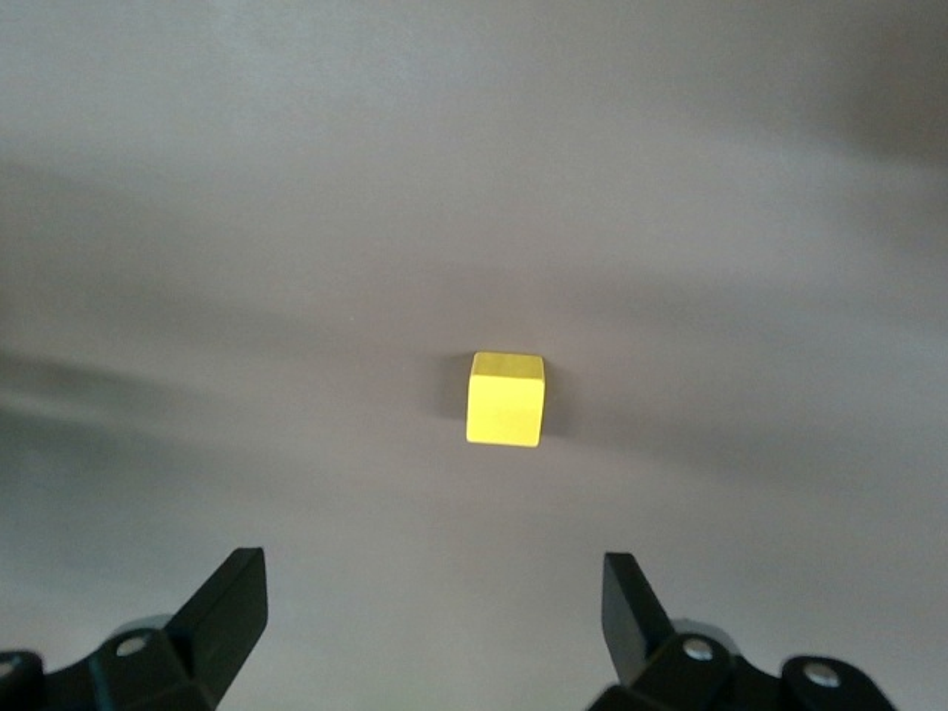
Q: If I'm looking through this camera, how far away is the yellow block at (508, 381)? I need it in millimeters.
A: 372 millimeters
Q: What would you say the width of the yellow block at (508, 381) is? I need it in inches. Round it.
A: 2 inches
